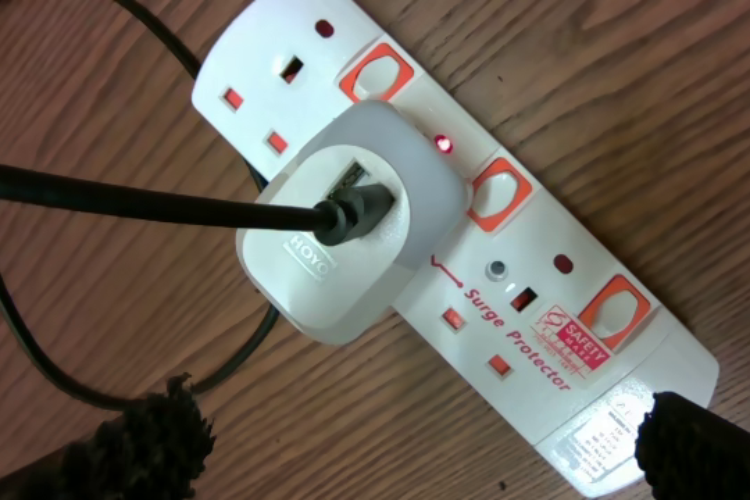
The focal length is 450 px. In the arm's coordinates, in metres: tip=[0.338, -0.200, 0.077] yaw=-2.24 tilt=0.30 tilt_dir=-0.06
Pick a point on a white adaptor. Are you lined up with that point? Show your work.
White adaptor: at (496, 275)
Spot straight below the gripper: (463, 321)
Error right in the picture ≈ 0.011 m
Error up in the picture ≈ 0.017 m
Picture right, in the arm's axes = (cos(yaw), sin(yaw)) = (cos(-2.24), sin(-2.24)) = (-0.620, -0.784)
Picture up, in the arm's axes = (-sin(yaw), cos(yaw)) = (0.784, -0.620)
Move = error right * picture right + error up * picture up = 0.011 * (-0.620, -0.784) + 0.017 * (0.784, -0.620) = (0.007, -0.019) m
Target = tip + move = (0.338, -0.200) + (0.007, -0.019) = (0.345, -0.219) m
Distance to move = sqrt(0.007^2 + (-0.019)^2) = 0.02025 m
Lined up (within 0.02 m)? 0.02025 >= 0.02, so no
